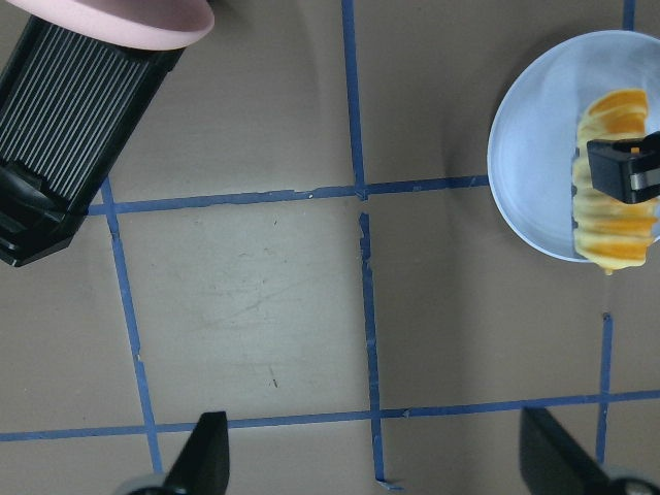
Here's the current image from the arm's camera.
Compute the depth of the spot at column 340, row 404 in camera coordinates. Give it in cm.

Roughly 50.5 cm

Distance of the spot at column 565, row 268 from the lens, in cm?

Roughly 47.1 cm

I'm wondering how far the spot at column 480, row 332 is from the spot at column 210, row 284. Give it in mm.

Roughly 275 mm

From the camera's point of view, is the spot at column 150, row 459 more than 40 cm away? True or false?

True

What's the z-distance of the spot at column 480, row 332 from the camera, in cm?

Roughly 48.6 cm

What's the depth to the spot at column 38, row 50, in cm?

Roughly 41.4 cm

